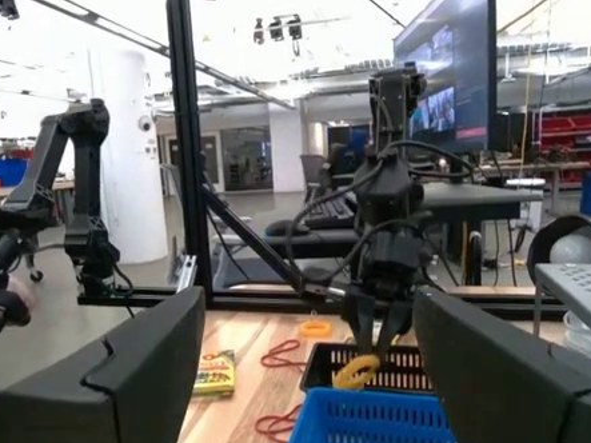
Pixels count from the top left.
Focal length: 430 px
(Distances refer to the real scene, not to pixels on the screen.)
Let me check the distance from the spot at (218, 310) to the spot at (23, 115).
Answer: I'd say 4892 millimeters.
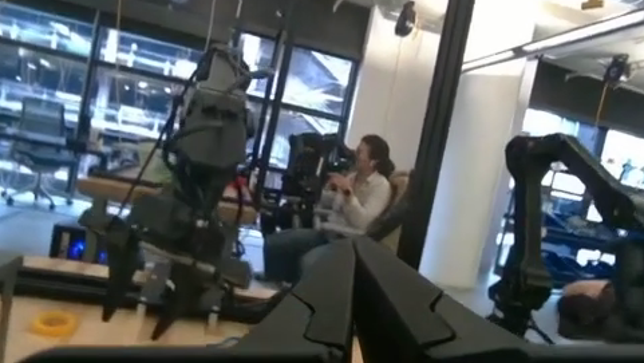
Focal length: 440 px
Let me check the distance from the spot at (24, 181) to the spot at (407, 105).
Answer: I'd say 3593 millimeters.
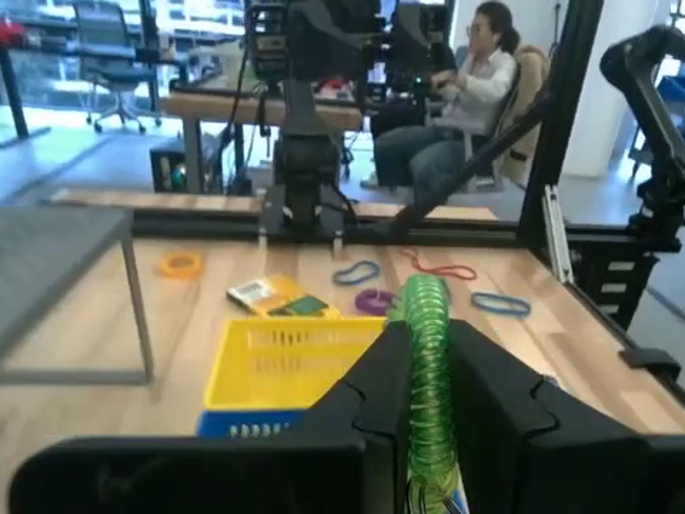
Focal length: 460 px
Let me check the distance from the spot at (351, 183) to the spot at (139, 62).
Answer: I'd say 2073 millimeters.
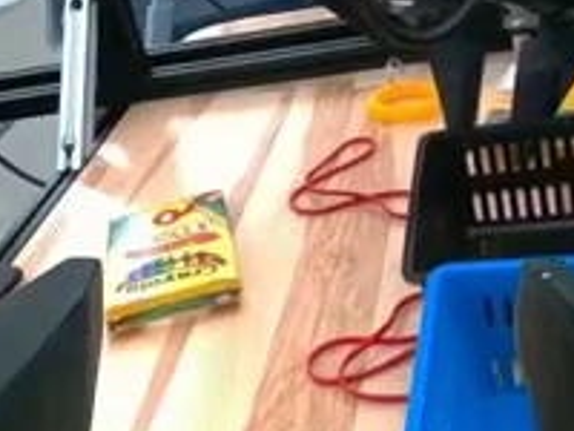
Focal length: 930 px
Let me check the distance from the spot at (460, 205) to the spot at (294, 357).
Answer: I'd say 111 millimeters.
